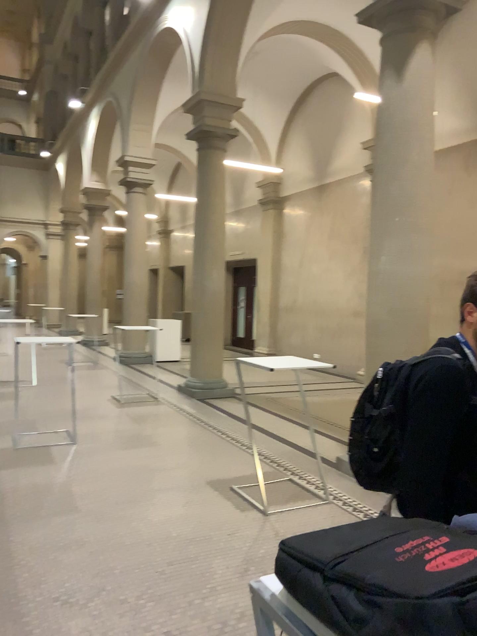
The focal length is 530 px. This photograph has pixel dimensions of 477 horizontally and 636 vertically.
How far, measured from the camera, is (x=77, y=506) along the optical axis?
390 centimetres

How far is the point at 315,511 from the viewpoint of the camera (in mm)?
3932

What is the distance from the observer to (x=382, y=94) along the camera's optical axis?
4633 mm

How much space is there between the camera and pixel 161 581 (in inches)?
116

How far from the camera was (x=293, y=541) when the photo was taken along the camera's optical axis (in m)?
0.93

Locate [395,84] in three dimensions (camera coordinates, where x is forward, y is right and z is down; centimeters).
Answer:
(457, 136, -195)

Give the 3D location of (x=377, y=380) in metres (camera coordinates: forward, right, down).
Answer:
(1.79, 0.47, 0.23)

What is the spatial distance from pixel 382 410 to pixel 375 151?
3443 mm

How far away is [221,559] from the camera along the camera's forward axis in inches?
127

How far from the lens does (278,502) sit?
4.11 metres

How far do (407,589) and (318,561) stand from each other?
0.62 feet

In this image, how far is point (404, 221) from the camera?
14.9 feet

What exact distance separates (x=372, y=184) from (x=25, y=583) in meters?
3.92

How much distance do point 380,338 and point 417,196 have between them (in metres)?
1.26

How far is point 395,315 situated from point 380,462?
9.96ft

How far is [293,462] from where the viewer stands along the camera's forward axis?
4.74 m

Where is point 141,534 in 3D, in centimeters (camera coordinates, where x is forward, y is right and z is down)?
(351, -64, 148)

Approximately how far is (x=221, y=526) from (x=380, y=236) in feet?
8.85
